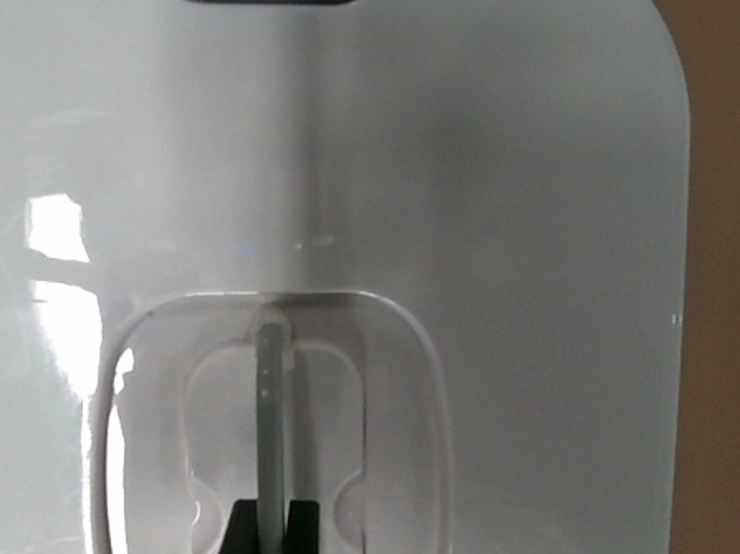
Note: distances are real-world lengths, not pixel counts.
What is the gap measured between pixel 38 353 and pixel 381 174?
0.348 feet

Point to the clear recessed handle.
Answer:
(273,389)

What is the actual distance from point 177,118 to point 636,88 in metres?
0.127

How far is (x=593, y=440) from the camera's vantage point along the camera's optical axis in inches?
7.79

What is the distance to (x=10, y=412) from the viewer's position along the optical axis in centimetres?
16.7

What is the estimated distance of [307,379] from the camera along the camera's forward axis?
0.599 feet

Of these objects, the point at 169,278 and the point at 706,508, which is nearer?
the point at 169,278

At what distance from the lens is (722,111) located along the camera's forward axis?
12.25 inches

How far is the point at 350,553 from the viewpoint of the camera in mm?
189

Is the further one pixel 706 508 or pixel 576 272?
pixel 706 508

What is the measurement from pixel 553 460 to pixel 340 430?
0.065 meters

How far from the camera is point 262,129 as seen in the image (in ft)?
0.557

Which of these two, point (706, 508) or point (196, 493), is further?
point (706, 508)

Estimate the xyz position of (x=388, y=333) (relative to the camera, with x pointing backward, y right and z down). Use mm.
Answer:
(-185, 5, 16)

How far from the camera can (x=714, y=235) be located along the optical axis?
1.055 ft

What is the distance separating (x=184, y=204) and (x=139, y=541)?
0.325 ft

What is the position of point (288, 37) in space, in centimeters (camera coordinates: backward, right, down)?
(-16.8, -2.1, -6.3)

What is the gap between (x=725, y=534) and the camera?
0.358 meters
